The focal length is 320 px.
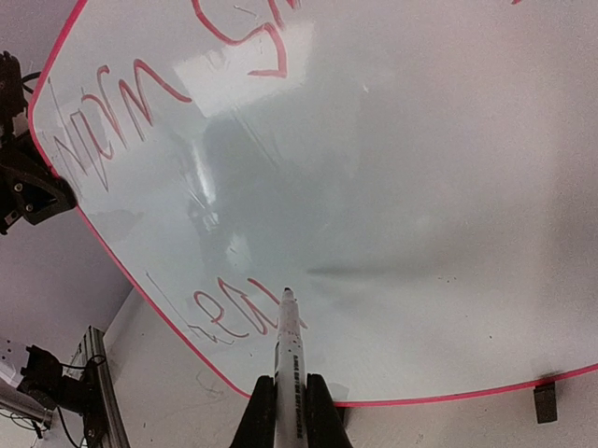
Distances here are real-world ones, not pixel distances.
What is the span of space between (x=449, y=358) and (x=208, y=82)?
0.582ft

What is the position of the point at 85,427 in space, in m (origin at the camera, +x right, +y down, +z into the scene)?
(-0.361, 0.354, 0.404)

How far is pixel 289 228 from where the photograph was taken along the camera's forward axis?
0.461 feet

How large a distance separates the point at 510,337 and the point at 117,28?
0.24 metres

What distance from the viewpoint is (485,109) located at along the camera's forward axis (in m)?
0.09

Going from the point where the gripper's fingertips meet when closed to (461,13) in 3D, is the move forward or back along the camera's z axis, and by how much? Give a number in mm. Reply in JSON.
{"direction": "back", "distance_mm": 19}

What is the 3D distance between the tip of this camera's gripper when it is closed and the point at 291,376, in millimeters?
4

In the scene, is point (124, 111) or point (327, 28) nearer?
point (327, 28)

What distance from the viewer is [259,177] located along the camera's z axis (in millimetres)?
131

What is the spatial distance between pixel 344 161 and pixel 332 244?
38mm

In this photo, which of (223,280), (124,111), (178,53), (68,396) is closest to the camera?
(178,53)

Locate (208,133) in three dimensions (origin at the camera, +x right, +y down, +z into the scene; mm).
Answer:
(-34, -38, 127)

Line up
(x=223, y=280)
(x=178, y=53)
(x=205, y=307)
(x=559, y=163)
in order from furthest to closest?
(x=205, y=307) > (x=223, y=280) > (x=178, y=53) > (x=559, y=163)

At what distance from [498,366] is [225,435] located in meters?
0.27

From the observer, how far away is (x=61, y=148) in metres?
0.17

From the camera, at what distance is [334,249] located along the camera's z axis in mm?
138

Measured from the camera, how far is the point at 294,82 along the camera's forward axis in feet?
0.34

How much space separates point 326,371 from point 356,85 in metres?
0.17

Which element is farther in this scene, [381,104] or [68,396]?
[68,396]

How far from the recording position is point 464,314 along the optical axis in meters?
0.13

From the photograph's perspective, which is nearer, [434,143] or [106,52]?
[434,143]

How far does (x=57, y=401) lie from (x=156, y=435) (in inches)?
8.94

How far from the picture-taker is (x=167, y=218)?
166 millimetres

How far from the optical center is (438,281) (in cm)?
12.7

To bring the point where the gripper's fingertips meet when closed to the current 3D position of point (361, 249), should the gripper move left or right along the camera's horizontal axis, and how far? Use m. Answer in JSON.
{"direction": "right", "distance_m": 0.027}

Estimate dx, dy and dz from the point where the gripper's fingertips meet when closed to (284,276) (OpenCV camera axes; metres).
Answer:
(-0.006, -0.026, 0.064)

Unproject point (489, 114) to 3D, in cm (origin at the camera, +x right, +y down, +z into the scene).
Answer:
(6.3, -3.6, 8.6)
